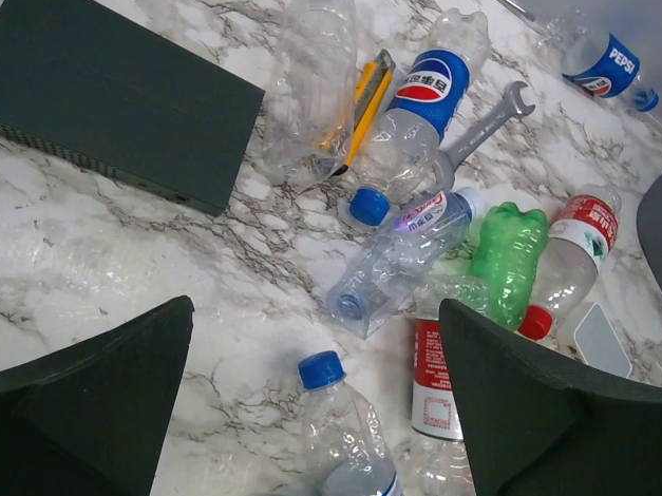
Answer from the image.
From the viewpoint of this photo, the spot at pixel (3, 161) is 0.253 m away.
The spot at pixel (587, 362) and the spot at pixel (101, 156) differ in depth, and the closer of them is the spot at pixel (101, 156).
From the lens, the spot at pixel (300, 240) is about 0.337 m away.
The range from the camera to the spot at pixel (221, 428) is 0.288 m.
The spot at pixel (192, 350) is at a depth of 0.287 m.
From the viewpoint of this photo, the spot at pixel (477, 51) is 0.387 m away.
